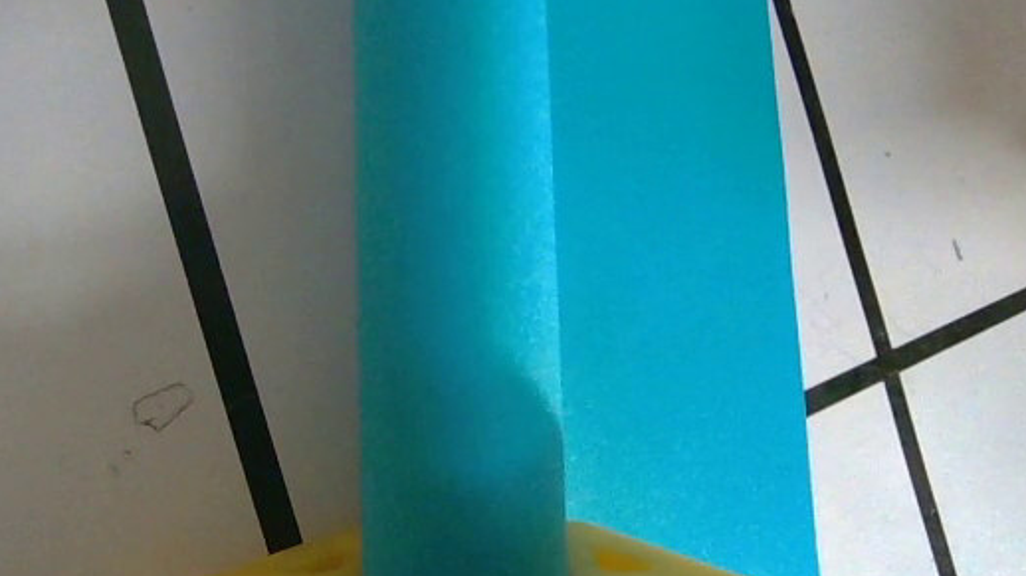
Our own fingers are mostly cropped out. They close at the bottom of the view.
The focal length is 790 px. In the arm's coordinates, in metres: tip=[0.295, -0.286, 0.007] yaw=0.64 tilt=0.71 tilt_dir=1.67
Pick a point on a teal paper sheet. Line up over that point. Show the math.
Teal paper sheet: at (684, 408)
Where the gripper would land: (454, 553)
Gap right in the picture ≈ 0.032 m
Gap up in the picture ≈ 0.018 m
Picture right, in the arm's axes = (cos(yaw), sin(yaw)) = (cos(0.64), sin(0.64)) = (0.802, 0.597)
Picture up, in the arm's axes = (-sin(yaw), cos(yaw)) = (-0.597, 0.802)
Move = gap right × picture right + gap up × picture up = 0.032 × (0.802, 0.597) + 0.018 × (-0.597, 0.802) = (0.015, 0.034) m
Target = tip + move = (0.295, -0.286) + (0.015, 0.034) = (0.310, -0.252) m
Length of the move = √(0.015² + 0.034²) = 0.037 m
Lined up before moving (within 0.02 m)? 0.037 ≥ 0.02, so no
